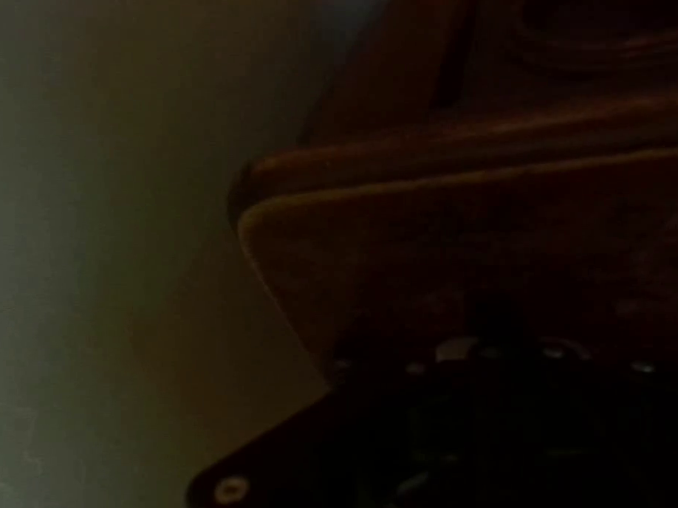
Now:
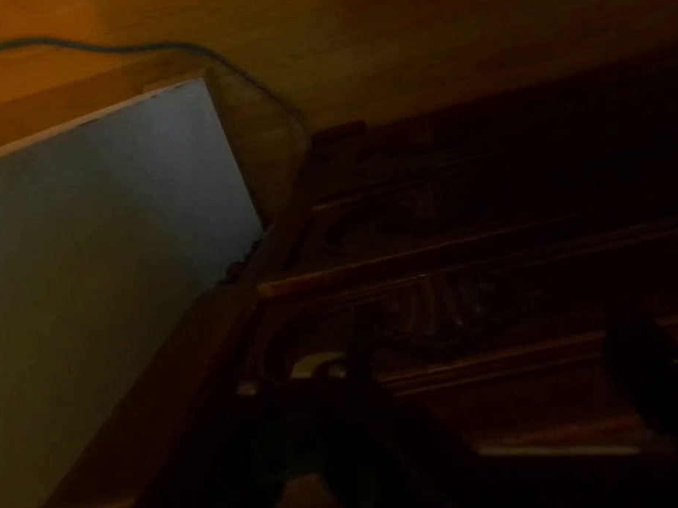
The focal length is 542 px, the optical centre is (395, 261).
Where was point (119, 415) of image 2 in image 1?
[346, 83]
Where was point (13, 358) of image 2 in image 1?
[177, 57]
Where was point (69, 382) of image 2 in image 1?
[229, 101]
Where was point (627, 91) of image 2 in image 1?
out of view
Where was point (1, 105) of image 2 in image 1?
out of view
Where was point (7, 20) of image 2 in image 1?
out of view
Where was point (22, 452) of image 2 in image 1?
[196, 163]
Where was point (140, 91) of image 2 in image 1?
out of view
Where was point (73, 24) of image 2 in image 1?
out of view
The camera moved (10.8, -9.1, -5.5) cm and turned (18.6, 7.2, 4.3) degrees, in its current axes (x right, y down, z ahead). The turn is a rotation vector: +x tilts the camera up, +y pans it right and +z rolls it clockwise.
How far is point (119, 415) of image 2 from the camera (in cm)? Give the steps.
In image 1: (346, 83)
Lens distortion: small
Without the rotation = (346, 83) rotated by (-18.6, -7.2, -4.3) degrees = (273, 270)
Parallax in x = 273 - 119 = 154 px
Pixels from centre = 273 - 395 = -122 px
Depth = (focal length * move right - pixels from centre * move ahead) / parallax = (542 * 10.8 - (-122) * (-5.5)) / 154 = (5853.6 - 671) / 154 = 5182.6 / 154 = 33.7 cm
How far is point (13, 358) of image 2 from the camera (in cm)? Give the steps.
In image 1: (177, 57)
Lens distortion: small
Without the rotation = (177, 57) rotated by (-18.6, -7.2, -4.3) degrees = (101, 255)
Parallax in y = 255 - 358 = -103 px
Pixels from centre = 255 - 261 = -6 px
Depth = (focal length * move down - pixels from centre * move ahead) / parallax = (542 * (-9.1) - (-6) * (-5.5)) / (-103) = (-4932.2 - 33) / (-103) = -4965.2 / (-103) = 48.2 cm
